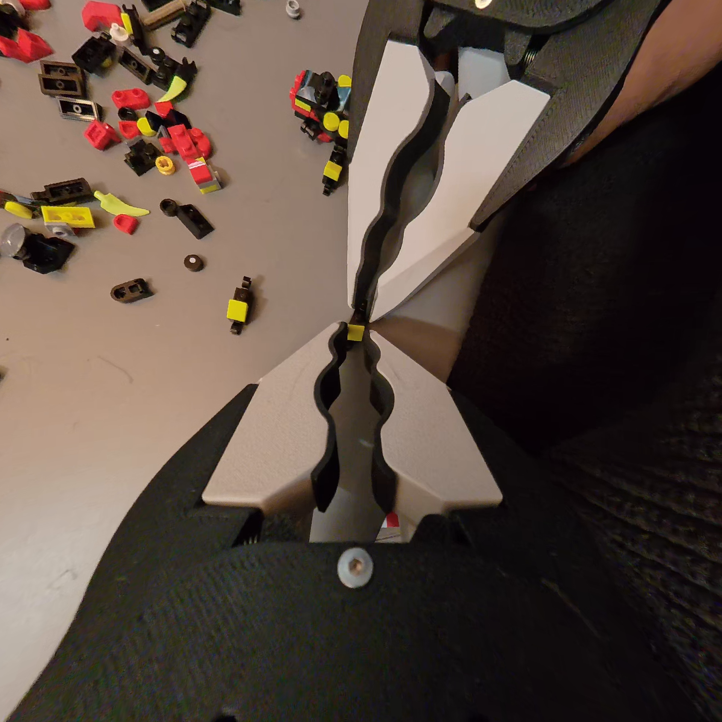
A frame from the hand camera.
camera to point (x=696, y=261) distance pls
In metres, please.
0.112 meters
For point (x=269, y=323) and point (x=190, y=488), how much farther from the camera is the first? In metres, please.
0.088 meters
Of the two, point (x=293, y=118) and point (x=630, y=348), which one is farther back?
point (x=293, y=118)
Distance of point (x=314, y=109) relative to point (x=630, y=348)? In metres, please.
0.181 meters
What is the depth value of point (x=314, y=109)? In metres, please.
0.153 meters
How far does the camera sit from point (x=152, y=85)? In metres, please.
0.155 meters
